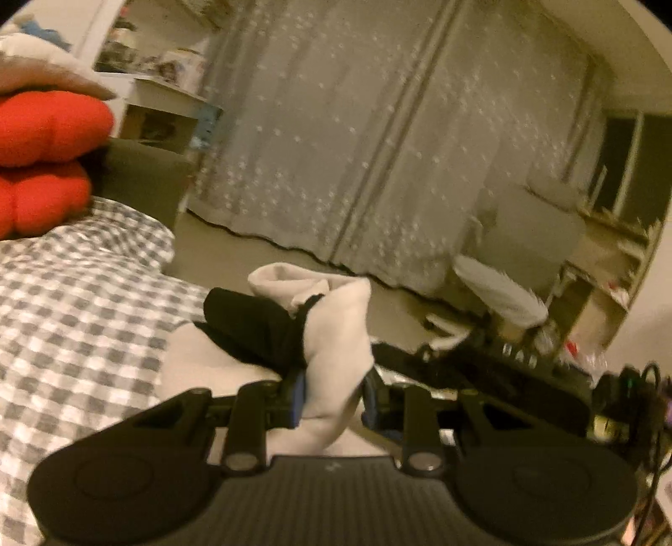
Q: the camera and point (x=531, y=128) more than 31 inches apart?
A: Yes.
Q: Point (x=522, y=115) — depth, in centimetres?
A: 153.6
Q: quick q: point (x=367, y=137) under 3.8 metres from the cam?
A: Yes.
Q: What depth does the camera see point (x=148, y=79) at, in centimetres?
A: 75.9
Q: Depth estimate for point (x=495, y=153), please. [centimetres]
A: 165.3
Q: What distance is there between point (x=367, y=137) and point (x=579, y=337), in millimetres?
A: 1677
